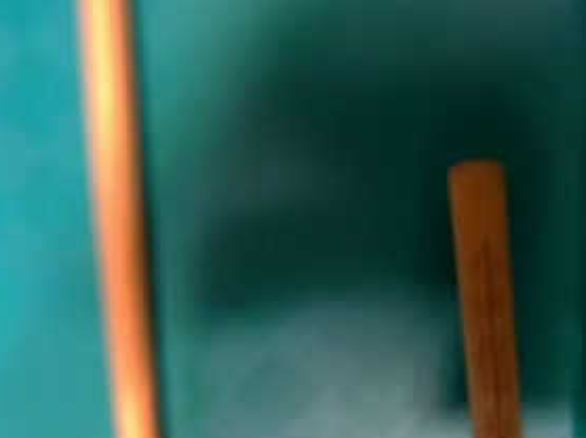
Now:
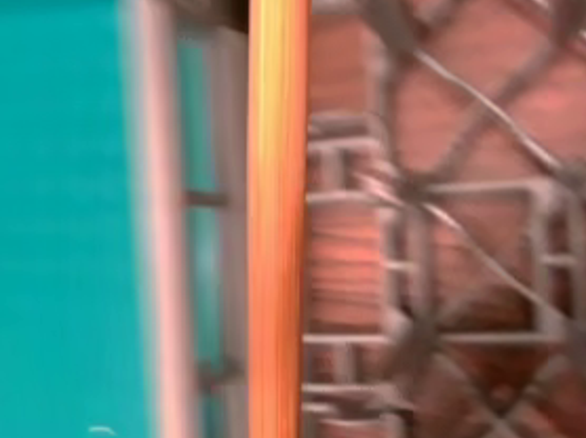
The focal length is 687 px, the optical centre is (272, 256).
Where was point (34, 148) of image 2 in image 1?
[59, 48]
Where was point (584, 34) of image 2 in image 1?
out of view
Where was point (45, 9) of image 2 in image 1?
out of view
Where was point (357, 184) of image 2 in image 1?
out of view
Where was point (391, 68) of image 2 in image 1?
out of view
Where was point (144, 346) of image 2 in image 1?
out of view
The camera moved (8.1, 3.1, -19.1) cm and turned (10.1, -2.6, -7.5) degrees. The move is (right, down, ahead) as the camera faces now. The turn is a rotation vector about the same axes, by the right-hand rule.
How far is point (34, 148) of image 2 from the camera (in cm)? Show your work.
Same point in image 1: (59, 48)
Lens distortion: small
With the camera's turn undone = (59, 48) rotated by (-10.1, 2.6, 7.5) degrees = (120, 154)
Disparity in x = 120 - 34 = 86 px
Pixels from centre = 120 - 272 = -152 px
Depth = (focal length * move right - pixels from centre * move ahead) / disparity = (687 * 8.1 - (-152) * (-19.1)) / 86 = (5564.7 - 2903.2) / 86 = 2661.5 / 86 = 30.9 cm
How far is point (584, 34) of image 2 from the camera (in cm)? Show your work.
Same point in image 1: out of view, so can't triangulate
Depth by eye ~ 22.7 cm
